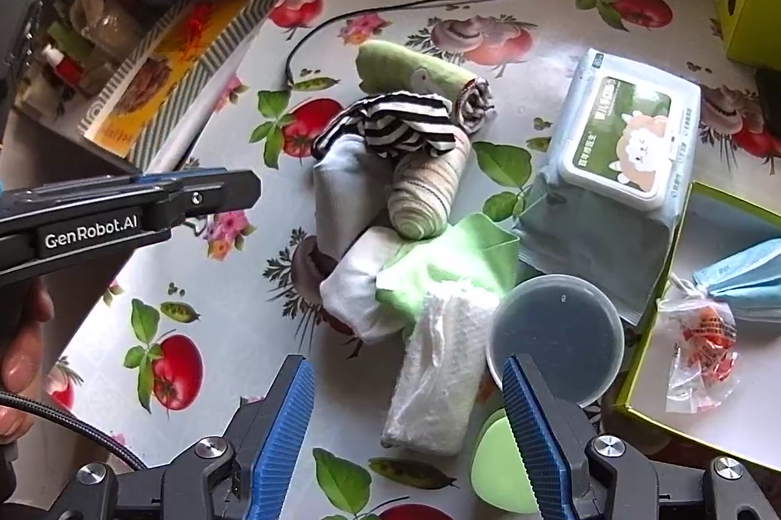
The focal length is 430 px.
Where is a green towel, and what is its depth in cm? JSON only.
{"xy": [479, 253], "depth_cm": 26.3}
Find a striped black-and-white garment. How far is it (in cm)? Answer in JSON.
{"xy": [395, 125], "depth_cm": 24.5}
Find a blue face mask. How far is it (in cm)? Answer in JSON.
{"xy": [759, 284], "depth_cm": 19.3}
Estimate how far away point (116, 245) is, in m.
0.110
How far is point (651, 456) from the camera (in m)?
0.206
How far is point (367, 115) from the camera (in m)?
0.251
